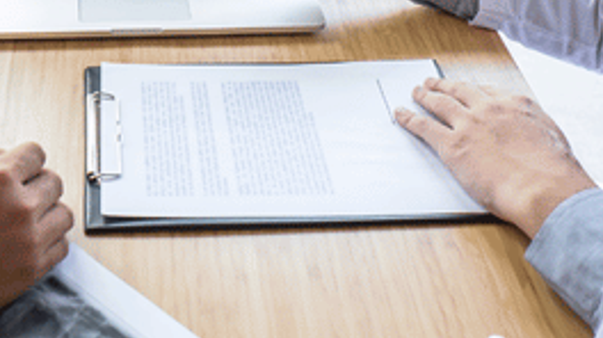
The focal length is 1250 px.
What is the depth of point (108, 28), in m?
1.149
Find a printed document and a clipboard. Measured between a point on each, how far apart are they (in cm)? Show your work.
Printed document: at (268, 142), depth ≈ 101.9 cm
Clipboard: at (110, 172), depth ≈ 98.1 cm
Difference across the image ≈ 12.9 cm
Depth difference = 101.9 − 98.1 = 3.8 cm
Total distance = √(difference across the image² + depth difference²) = √(12.9² + 3.8²) = 13.4 cm
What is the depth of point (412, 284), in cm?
91.1
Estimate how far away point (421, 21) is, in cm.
119.4
